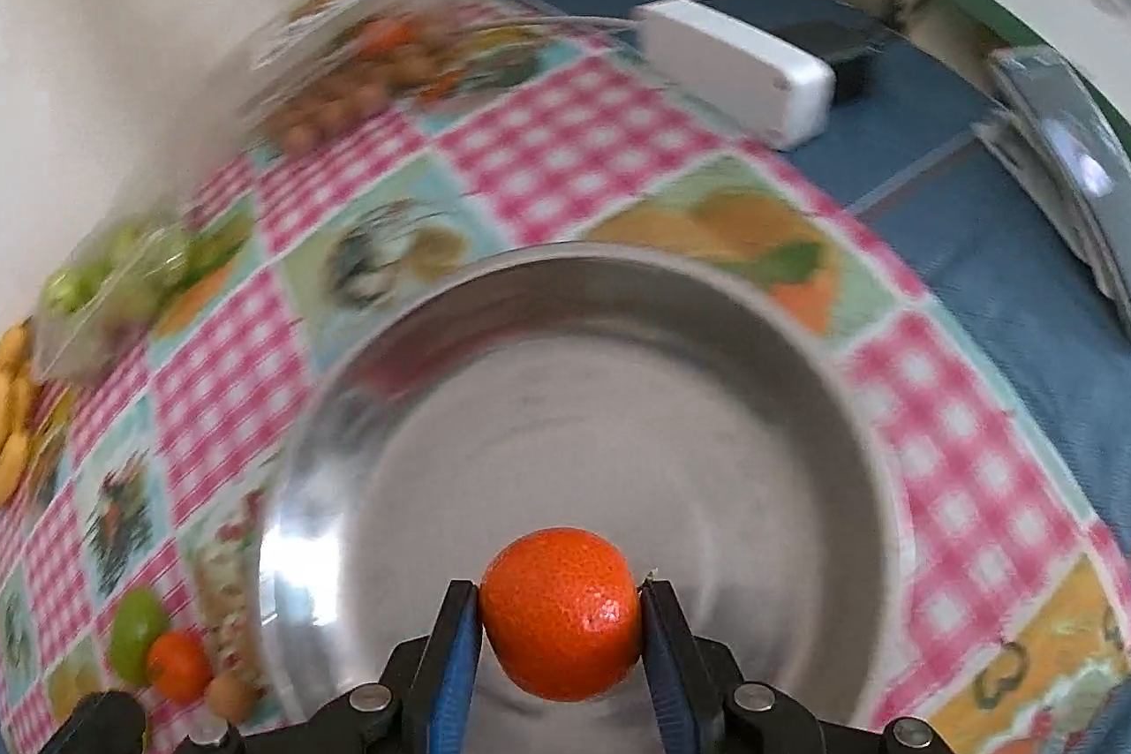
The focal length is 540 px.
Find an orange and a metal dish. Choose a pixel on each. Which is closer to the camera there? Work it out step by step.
Orange: at (559, 606), depth ≈ 10.7 cm
Metal dish: at (637, 398), depth ≈ 20.4 cm
Compare the depths: 10.7 < 20.4
Closer: orange
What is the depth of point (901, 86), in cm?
22.1
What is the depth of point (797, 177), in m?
0.218
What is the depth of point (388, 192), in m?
0.279
